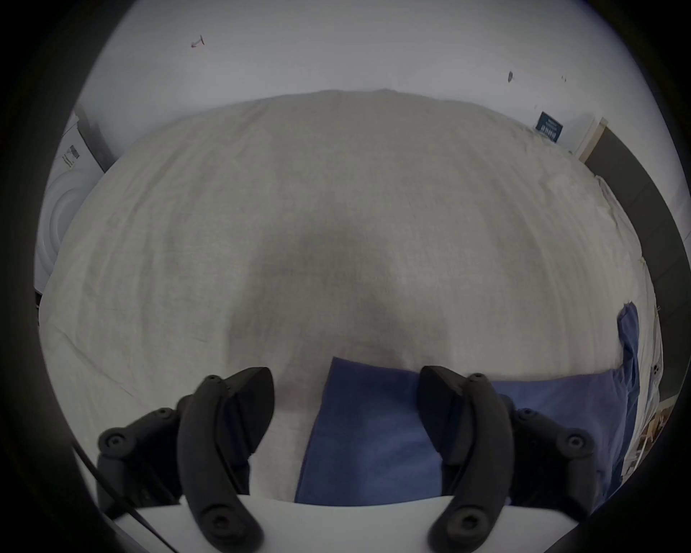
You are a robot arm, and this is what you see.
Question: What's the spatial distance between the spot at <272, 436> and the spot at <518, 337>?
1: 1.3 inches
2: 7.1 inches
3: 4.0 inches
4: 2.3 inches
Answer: 2

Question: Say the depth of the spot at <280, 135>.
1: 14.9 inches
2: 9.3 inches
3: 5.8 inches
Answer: 2

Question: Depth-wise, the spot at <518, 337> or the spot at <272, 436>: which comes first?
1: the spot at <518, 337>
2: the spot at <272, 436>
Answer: 2

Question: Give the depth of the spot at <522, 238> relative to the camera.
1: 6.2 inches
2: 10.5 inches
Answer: 1

